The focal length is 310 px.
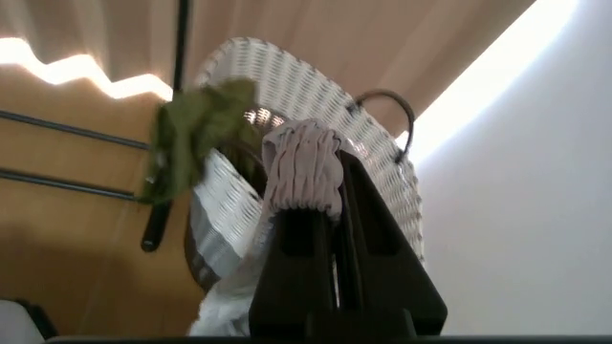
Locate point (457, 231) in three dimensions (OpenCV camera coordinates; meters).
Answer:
(0.415, 0.164, 0.827)

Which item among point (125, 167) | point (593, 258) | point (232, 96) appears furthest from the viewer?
point (125, 167)

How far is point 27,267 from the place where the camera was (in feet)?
1.950

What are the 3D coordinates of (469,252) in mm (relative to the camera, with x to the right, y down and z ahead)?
(424, 208, 781)

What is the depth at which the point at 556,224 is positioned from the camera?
61.4cm

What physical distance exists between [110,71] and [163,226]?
49.4 centimetres

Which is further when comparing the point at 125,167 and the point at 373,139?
the point at 125,167

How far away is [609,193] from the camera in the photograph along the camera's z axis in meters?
0.550

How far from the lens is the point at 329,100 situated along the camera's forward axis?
60.9 cm

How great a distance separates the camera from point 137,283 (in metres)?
0.654

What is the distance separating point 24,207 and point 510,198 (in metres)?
1.071

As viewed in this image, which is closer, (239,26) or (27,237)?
(27,237)

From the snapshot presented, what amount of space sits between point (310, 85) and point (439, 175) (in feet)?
1.745

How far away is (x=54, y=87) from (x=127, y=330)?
0.637 metres

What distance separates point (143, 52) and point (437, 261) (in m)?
1.017

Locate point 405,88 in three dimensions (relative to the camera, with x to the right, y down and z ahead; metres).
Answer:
(0.317, -0.256, 0.954)

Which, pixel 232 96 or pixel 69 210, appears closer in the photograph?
pixel 232 96

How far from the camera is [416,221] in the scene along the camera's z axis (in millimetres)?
495

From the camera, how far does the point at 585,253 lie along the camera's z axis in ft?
1.836

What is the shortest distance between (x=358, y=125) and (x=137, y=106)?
0.628 meters

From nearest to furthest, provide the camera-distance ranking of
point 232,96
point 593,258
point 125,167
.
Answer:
point 232,96 < point 593,258 < point 125,167

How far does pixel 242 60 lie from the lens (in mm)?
574

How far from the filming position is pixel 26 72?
77.8 cm
